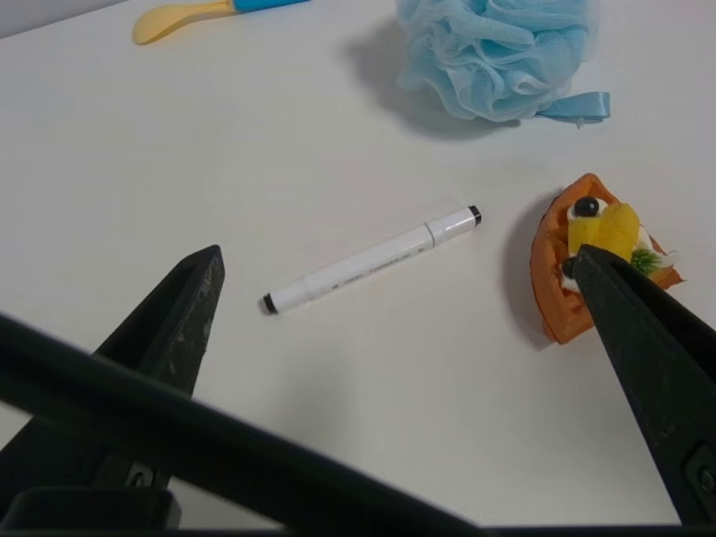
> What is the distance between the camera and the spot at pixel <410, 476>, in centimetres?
26.3 cm from the camera.
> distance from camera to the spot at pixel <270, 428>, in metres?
Depth: 0.283 m.
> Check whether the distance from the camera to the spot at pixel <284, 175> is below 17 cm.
no
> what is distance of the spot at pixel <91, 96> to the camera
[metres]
That's 0.431 m.
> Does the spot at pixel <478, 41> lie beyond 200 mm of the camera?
yes
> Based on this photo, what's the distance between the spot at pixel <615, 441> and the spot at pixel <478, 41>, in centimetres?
25.0 cm
